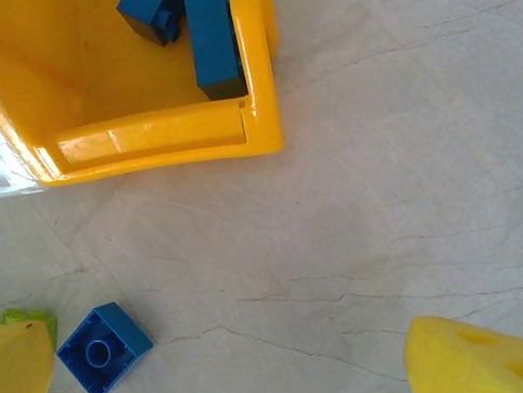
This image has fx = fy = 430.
The correct sideways move for the gripper to line up with the blue brick near (103,350) is to the left.
For horizontal centring in the image, the yellow-orange bin near (161,141) has to move to the right.
The blue brick near (103,350) is the target; the vertical direction the yellow-orange bin near (161,141) needs to travel in the image is down.
